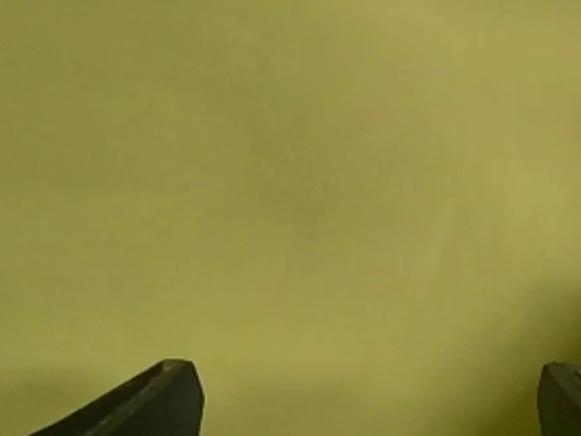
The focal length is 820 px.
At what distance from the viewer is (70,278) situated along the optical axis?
0.593 feet

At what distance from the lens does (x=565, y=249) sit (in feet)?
0.705

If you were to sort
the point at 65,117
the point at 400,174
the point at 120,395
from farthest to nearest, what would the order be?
the point at 400,174 → the point at 65,117 → the point at 120,395

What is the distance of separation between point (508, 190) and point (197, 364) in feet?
0.299

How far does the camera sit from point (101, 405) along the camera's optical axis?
121mm

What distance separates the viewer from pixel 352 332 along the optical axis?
199 mm

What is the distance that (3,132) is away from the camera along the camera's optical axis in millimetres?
177

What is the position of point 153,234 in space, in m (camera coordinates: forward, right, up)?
(0.185, -0.030, -0.004)

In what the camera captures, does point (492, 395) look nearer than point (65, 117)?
No

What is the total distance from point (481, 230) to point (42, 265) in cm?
10.5

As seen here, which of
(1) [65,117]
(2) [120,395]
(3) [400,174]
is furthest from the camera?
(3) [400,174]

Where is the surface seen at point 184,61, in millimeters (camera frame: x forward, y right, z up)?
(186, -22, 34)

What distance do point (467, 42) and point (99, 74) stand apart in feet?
0.295

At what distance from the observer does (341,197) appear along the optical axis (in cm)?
19.8

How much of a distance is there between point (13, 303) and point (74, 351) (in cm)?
1.6

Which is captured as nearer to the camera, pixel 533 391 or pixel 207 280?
pixel 207 280

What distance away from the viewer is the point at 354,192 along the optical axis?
0.199 meters

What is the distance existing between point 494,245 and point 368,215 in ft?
0.117

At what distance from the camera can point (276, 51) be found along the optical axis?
0.632 feet

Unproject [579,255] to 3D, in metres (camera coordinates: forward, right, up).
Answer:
(0.216, 0.079, -0.010)

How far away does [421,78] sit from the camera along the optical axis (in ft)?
0.670

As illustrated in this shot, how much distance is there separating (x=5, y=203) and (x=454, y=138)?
105 millimetres
